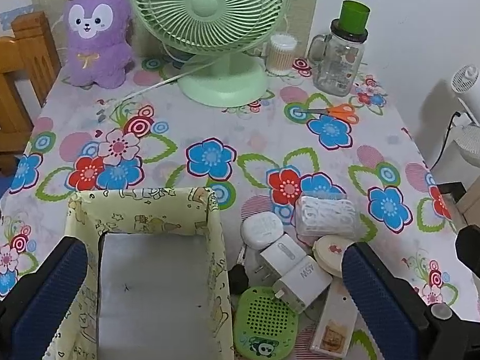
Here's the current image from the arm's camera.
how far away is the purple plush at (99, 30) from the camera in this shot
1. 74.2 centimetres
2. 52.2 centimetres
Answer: 2
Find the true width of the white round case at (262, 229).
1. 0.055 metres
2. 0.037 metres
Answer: 1
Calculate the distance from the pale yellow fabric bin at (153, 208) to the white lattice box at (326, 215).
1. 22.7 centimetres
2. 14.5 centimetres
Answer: 1
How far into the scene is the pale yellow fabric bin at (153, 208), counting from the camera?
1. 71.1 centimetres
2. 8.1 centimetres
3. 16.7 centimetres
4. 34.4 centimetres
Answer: 4
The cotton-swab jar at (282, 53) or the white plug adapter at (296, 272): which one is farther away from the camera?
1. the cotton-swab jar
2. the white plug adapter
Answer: 1
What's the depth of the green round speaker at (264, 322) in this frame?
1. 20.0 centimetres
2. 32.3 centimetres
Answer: 2
